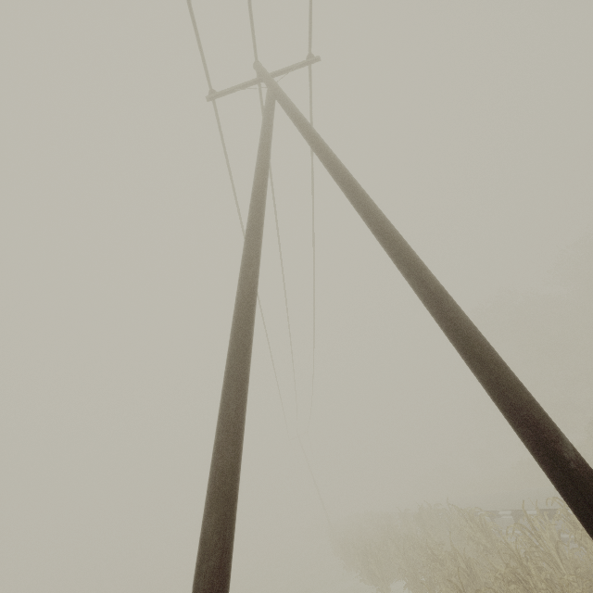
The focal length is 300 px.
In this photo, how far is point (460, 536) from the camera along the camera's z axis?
39.8 ft

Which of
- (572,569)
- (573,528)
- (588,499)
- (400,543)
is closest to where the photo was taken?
(588,499)

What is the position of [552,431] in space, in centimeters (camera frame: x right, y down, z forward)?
(185, 97, 214)

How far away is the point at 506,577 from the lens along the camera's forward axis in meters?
6.39

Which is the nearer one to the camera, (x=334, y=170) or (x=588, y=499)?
(x=588, y=499)

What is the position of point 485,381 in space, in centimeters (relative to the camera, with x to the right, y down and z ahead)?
(158, 71, 247)

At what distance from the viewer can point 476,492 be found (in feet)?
105

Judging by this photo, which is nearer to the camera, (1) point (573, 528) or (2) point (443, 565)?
(1) point (573, 528)

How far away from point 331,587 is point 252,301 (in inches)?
943

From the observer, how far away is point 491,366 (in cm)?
246

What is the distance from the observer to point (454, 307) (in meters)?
2.80

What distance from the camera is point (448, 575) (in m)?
8.72

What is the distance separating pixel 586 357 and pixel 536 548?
32.4 metres

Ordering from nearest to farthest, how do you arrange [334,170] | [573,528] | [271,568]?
[334,170] → [573,528] → [271,568]

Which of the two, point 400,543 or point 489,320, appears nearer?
point 400,543

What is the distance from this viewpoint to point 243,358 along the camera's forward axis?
2.96m

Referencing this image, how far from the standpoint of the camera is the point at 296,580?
24.9m
